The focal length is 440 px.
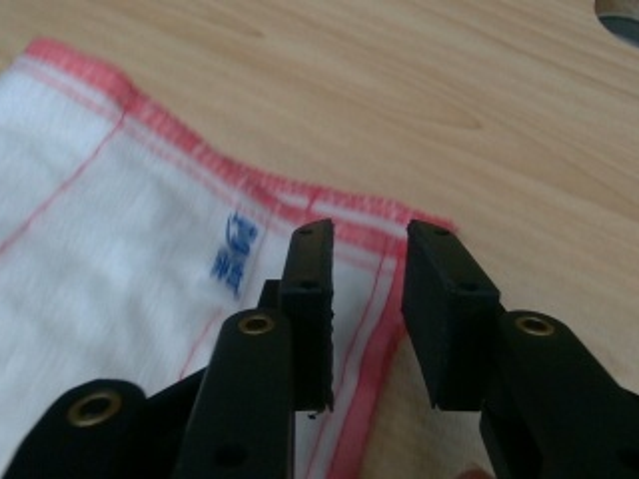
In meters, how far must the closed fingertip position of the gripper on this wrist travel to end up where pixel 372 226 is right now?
0.032

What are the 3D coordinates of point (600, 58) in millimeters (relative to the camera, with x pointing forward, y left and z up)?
(179, -118, 76)

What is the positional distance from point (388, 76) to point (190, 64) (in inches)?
3.16

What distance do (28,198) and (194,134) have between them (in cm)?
5.7

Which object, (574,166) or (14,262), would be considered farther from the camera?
(574,166)

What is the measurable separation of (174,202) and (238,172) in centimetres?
2.7

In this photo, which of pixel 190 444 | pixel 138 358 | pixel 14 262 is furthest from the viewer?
pixel 14 262

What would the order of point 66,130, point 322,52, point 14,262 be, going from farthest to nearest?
point 322,52, point 66,130, point 14,262

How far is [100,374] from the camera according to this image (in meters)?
0.097

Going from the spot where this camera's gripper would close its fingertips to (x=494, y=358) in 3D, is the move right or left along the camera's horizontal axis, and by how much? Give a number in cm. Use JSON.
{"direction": "right", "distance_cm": 1.9}

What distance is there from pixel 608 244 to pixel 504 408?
3.87 inches

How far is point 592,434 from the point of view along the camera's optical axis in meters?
0.048

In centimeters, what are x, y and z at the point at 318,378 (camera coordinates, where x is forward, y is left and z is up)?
(7.8, 0.0, -2.5)

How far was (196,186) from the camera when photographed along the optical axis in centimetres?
13.7

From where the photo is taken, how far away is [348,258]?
136 millimetres

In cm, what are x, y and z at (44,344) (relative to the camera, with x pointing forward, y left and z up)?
(9.9, 6.2, -2.4)

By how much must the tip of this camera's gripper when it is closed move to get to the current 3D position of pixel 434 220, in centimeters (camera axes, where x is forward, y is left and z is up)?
(3.0, -2.7, 1.3)

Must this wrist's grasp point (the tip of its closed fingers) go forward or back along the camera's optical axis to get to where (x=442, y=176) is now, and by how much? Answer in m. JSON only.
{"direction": "forward", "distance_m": 0.039}

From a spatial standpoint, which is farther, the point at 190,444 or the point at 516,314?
the point at 516,314

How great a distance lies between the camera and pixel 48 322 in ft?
0.336

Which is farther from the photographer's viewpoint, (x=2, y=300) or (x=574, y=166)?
(x=574, y=166)

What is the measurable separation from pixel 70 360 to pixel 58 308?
0.015m

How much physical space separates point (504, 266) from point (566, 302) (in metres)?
0.021

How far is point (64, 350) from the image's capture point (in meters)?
0.099

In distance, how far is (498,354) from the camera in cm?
6.9

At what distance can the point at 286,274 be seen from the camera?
7.9 cm

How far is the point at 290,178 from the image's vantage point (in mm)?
150
